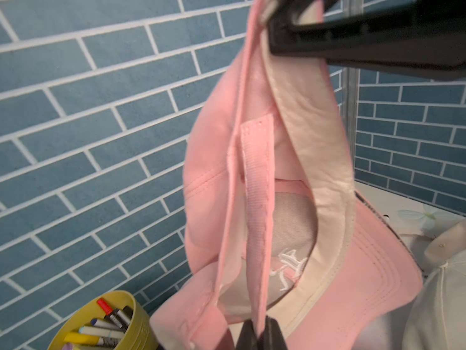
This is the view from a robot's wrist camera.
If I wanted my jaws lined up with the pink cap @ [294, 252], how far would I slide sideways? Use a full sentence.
Centering the tool tip on the pink cap @ [294, 252] calls for a sideways translation of 2.5 cm to the right.
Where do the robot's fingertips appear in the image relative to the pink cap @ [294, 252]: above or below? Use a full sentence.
The robot's fingertips appear below the pink cap @ [294, 252] in the image.
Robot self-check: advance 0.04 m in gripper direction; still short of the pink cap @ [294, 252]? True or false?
True
